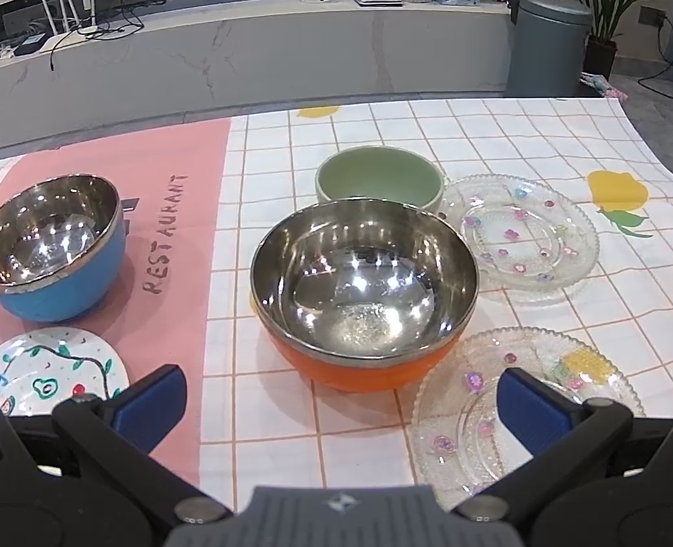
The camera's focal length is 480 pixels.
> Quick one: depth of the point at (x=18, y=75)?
About 127.2 cm.
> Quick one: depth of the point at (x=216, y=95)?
About 148.4 cm.
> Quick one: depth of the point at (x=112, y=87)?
About 138.9 cm.
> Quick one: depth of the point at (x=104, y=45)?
About 128.5 cm.
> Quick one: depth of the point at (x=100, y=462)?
About 6.7 cm.
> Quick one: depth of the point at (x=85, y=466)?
About 7.1 cm.
